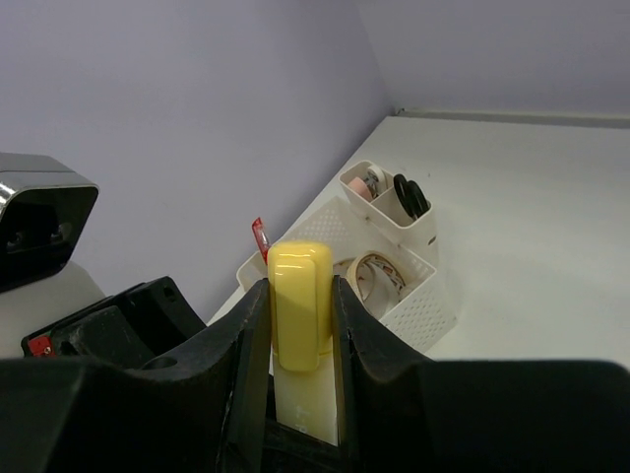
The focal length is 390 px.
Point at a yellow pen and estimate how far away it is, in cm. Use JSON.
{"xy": [300, 265], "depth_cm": 13.4}
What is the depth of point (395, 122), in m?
0.76
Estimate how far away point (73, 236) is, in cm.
15.3
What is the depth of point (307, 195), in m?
0.72
